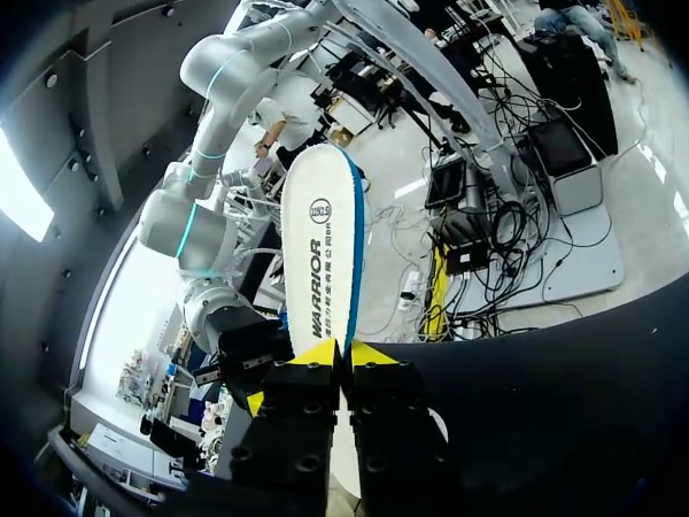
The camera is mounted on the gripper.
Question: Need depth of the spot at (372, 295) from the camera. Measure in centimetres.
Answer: 156.7 centimetres

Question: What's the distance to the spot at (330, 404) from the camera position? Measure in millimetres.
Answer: 81 millimetres

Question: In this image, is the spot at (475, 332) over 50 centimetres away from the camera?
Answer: Yes

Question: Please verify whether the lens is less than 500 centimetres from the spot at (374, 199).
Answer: Yes

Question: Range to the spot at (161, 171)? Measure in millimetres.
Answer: 3579 millimetres

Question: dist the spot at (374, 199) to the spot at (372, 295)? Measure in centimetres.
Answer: 104.5 centimetres

